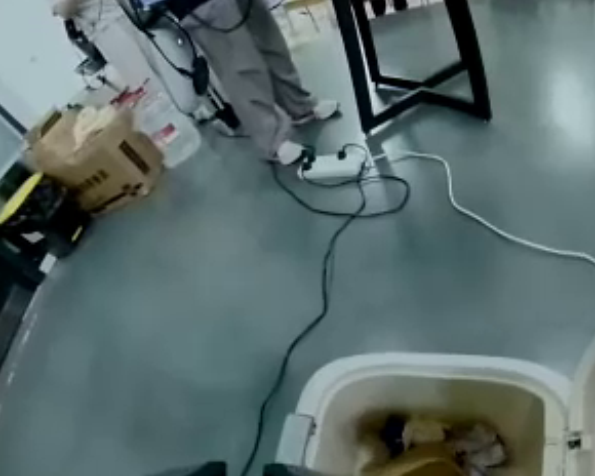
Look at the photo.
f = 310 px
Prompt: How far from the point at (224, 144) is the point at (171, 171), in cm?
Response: The distance is about 40.9 centimeters.

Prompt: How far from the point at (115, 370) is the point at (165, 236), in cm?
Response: The distance is about 66.5 centimeters.

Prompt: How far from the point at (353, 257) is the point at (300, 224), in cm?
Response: The distance is about 25.2 centimeters.

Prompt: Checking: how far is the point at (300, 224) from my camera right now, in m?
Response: Roughly 1.062 meters.

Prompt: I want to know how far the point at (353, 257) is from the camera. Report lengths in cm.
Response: I'd estimate 88.3 centimeters.

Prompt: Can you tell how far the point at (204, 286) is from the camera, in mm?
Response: It's 1062 millimeters away.

